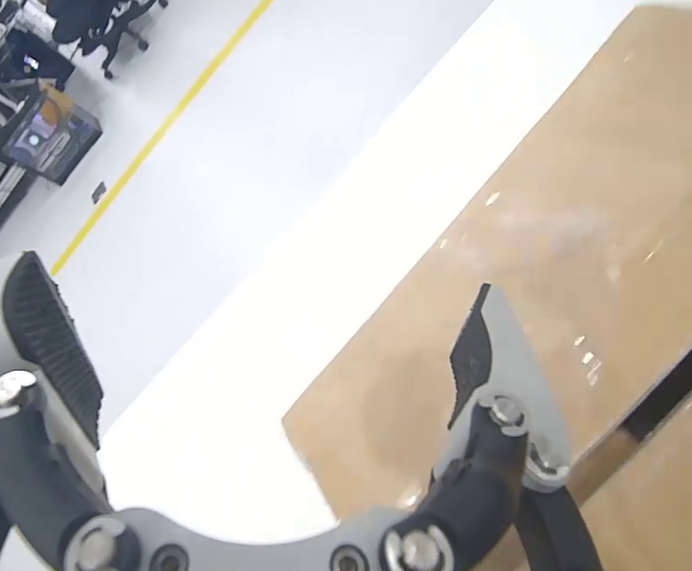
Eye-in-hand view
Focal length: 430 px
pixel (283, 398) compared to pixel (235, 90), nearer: Pixel (283, 398).
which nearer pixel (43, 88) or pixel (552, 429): Pixel (552, 429).
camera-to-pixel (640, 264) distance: 20.1cm.
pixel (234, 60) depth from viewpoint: 193.0cm.
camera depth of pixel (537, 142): 24.2cm.
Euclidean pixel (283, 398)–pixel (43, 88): 270.6cm.
